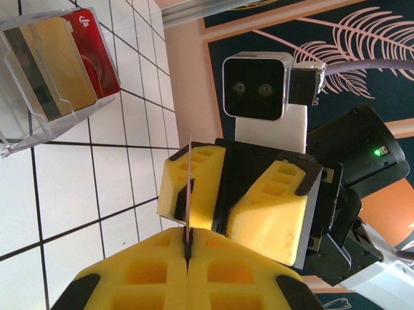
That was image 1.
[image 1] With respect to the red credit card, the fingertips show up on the right side of the frame.
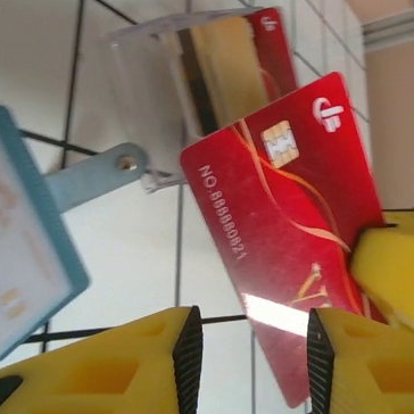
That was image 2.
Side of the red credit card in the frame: right.
